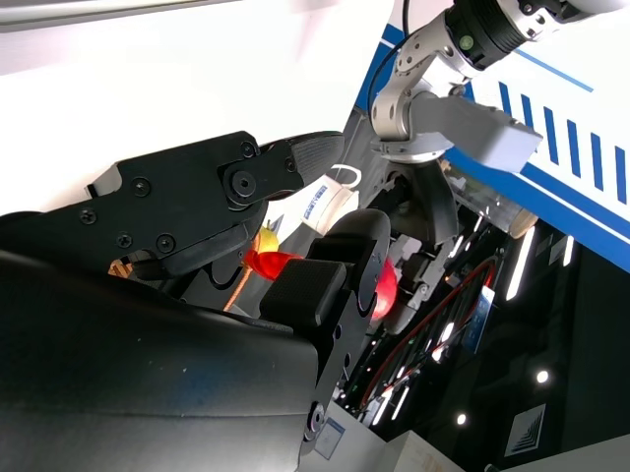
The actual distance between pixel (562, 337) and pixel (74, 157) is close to 3642 millimeters.
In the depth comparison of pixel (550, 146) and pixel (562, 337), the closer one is pixel (550, 146).
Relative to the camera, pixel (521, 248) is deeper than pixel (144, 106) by 4245 millimeters.
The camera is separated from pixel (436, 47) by 340 millimeters.
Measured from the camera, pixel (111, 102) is 253 millimeters away.
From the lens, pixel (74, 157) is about 254 millimeters away.
